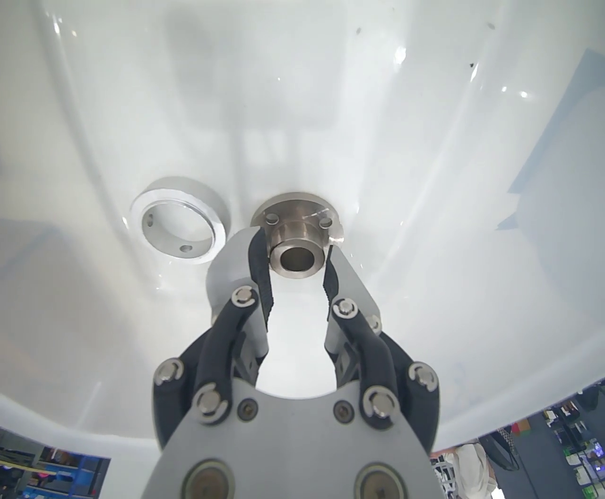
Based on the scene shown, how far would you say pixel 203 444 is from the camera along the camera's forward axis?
0.050m

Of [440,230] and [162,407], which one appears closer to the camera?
[162,407]

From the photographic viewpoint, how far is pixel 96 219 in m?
0.126

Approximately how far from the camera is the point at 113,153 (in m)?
0.103

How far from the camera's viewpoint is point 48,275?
145 mm

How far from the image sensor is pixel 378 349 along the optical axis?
2.90 inches

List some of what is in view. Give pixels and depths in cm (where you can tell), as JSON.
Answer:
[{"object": "loose silver ring", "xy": [179, 225]}, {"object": "metal flanged bushing", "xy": [296, 241], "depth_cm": 12.1}]

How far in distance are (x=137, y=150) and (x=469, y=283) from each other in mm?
238

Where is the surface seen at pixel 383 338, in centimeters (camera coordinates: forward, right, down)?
(8.5, 3.4, 3.3)

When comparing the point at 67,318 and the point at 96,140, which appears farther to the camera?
the point at 67,318

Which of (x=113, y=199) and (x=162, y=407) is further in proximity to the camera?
(x=113, y=199)

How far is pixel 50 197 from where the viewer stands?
115mm

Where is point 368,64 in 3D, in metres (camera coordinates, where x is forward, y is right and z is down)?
(0.086, 0.029, -0.074)

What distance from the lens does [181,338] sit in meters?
0.208

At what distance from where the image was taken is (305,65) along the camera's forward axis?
0.086 m

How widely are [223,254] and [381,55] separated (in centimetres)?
10.7

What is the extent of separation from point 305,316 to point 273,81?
6.42 inches

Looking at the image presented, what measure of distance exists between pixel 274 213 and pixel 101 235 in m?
0.108
